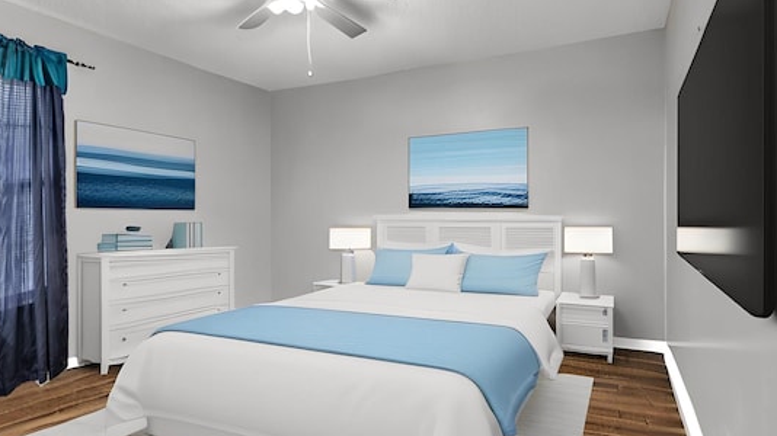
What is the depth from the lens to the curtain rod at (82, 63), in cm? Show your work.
Edges: (66, 60), (95, 69)
True size parallel to the image plane ≈ 24.3 cm
Size in pixels = √((95 - 66)² + (69 - 60)²) = 30 px
Focal length ≈ 460 px
Distance from the camera = focal length · true size / size in pixels = 460 · 24.3 / 30 = 372.6 cm
